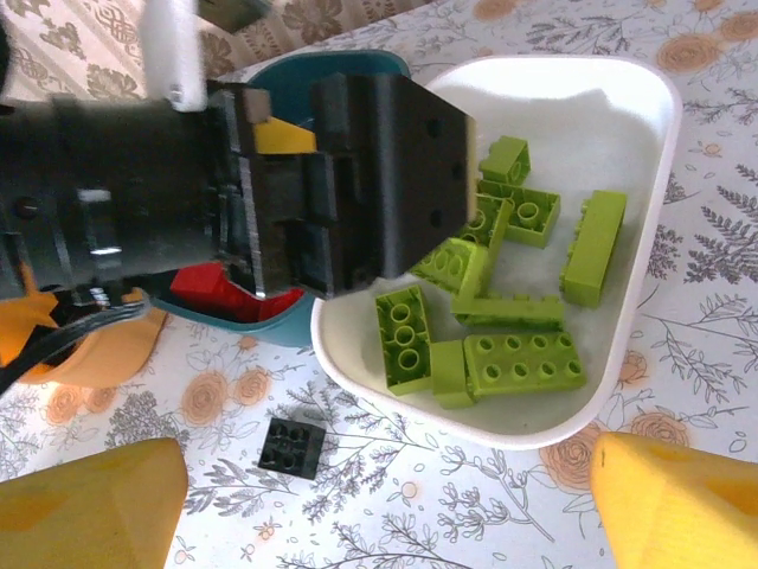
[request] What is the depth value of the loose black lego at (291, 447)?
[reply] about 28.5 centimetres
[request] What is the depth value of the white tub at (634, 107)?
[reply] about 28.6 centimetres
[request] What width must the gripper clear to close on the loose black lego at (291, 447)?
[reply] about 3.7 centimetres
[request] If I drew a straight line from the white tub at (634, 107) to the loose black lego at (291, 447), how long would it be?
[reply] about 30.0 centimetres
